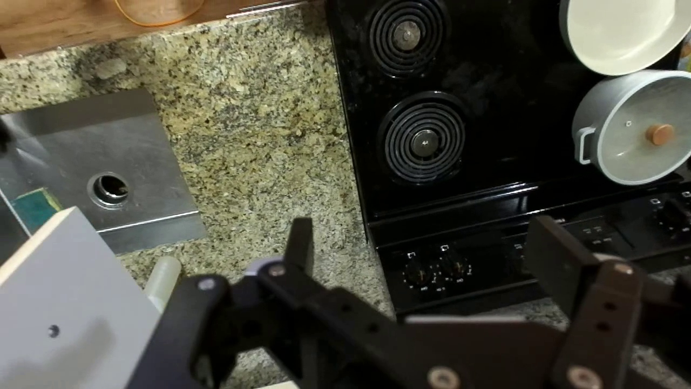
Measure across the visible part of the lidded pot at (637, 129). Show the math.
Physical span: about 24.0 cm
Edge pixels: (631, 74), (631, 185)
Span in the image = 185 - 74 = 111 px
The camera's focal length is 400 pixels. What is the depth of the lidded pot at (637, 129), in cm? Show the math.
Depth = focal length * physical span / span in the image = 400 * 24.0 / 111 = 86.5 cm
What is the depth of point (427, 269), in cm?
80.7
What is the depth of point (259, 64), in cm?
83.3
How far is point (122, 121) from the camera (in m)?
1.001
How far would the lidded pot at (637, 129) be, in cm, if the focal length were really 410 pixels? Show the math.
Depth = focal length * physical span / span in the image = 410 * 24.0 / 111 = 88.6 cm
